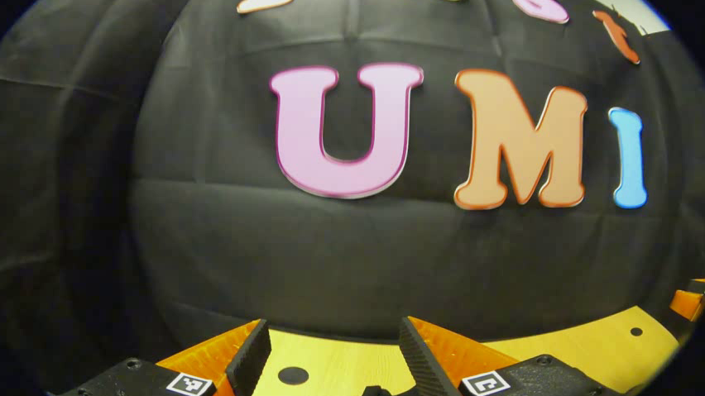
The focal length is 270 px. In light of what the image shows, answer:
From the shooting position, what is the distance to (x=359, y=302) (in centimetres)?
48.6

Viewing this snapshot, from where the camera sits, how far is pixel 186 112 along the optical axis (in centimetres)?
52.1

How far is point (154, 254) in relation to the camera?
20.27 inches

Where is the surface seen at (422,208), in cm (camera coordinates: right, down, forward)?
(13.0, 2.2, 47.3)

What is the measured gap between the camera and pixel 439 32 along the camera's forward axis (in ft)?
1.414

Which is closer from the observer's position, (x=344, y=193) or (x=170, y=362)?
(x=170, y=362)

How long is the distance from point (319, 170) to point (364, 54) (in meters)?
0.291

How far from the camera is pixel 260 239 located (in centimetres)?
50.0

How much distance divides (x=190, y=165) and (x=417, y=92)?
0.519 meters

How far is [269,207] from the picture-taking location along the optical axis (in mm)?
500

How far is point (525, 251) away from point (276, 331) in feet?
1.832

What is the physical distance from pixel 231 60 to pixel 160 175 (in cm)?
36.7

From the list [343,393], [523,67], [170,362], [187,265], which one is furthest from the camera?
[187,265]

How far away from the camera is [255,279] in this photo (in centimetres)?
49.9

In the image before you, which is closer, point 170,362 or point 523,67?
point 170,362

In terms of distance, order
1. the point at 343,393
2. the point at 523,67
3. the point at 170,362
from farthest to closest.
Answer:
the point at 523,67 → the point at 343,393 → the point at 170,362

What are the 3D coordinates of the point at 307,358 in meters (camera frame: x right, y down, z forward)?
(-0.079, 0.339, 0.398)

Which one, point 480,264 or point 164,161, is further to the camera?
point 164,161

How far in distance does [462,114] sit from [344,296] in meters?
0.460

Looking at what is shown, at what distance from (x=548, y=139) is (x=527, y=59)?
0.201m

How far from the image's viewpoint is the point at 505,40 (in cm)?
39.8

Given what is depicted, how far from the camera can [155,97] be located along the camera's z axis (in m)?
0.522

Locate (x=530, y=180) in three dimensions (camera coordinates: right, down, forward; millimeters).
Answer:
(347, -38, 424)
